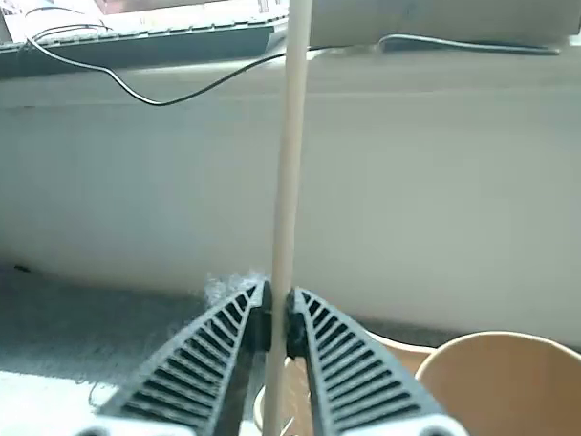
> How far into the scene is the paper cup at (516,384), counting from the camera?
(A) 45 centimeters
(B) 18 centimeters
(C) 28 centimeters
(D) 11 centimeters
B
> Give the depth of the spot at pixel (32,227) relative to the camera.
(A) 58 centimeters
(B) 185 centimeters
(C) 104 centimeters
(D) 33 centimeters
A
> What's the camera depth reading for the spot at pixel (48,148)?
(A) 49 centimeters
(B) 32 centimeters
A
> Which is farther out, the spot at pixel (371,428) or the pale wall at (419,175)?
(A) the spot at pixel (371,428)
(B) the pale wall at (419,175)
B
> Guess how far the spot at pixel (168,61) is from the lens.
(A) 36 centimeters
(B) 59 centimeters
A
